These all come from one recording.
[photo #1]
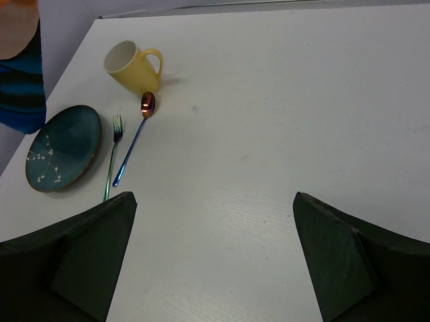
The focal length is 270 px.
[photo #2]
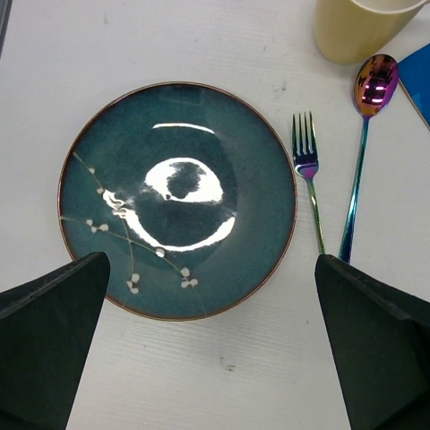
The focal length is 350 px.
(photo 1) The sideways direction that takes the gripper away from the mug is right.
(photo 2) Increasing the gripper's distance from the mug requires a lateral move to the left.
